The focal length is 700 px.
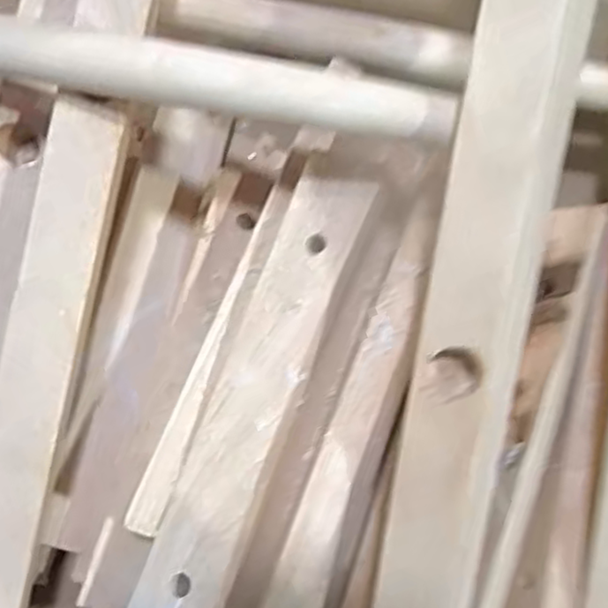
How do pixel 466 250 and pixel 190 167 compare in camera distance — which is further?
pixel 190 167

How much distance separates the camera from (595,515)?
0.333 metres

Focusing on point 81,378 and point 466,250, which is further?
point 81,378

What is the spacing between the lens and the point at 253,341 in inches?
12.44

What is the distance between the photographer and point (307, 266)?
1.048ft

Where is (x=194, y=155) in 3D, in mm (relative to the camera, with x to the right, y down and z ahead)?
(-64, -87, 430)

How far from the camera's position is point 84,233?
0.327 m

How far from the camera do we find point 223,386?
314 millimetres

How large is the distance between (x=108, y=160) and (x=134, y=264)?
87 mm

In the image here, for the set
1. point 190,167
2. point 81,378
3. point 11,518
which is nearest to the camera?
point 11,518

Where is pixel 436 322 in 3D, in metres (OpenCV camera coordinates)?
(0.051, 0.007, 0.264)

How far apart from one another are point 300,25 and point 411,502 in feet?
0.836

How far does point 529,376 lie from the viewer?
1.130ft

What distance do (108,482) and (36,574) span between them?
5.7 centimetres

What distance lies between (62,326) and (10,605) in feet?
0.433

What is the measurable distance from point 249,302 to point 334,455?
80 mm

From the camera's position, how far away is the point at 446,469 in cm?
26.1

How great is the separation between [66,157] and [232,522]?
6.96 inches

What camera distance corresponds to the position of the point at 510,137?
0.823 ft

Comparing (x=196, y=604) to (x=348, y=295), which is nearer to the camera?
(x=196, y=604)

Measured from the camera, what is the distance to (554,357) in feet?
1.116

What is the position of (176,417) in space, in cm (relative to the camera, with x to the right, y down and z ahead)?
(-5.7, 5.2, 31.8)

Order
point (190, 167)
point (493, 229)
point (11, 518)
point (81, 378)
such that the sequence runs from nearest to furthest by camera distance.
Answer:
point (493, 229)
point (11, 518)
point (81, 378)
point (190, 167)
